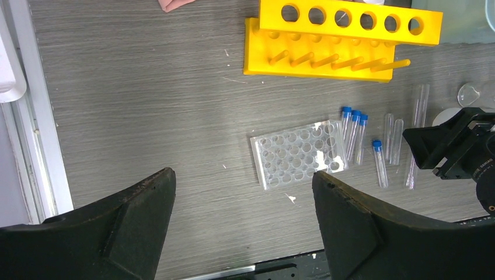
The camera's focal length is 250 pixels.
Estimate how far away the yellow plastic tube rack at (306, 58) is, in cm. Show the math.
Real size: about 24.0 cm
Edge pixels: (245, 34), (432, 45)
Apparent size = sqrt((432 - 245)^2 + (45 - 34)^2) = 187 px
Distance from the camera = focal length * real size / apparent size = 250 * 24.0 / 187 = 32.1 cm
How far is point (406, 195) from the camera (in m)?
0.439
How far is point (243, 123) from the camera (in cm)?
38.0
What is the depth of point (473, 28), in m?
0.297
